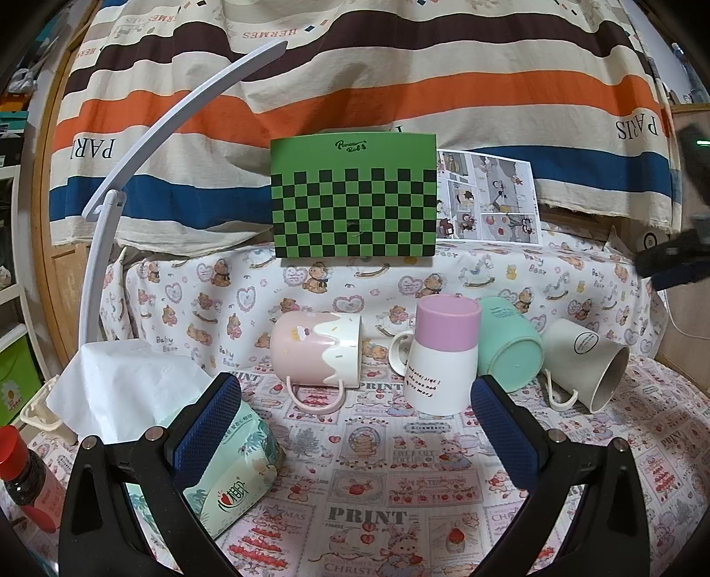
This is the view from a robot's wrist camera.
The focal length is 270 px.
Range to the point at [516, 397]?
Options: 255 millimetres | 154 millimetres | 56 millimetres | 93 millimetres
255 millimetres

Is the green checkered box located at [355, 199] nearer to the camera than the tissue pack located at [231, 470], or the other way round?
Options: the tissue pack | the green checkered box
the tissue pack

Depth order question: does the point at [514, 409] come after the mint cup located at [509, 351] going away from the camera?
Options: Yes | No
No

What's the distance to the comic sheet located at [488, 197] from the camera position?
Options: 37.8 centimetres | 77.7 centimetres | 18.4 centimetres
37.8 centimetres

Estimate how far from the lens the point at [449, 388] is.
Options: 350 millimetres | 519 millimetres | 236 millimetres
236 millimetres

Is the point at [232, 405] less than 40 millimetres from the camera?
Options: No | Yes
No

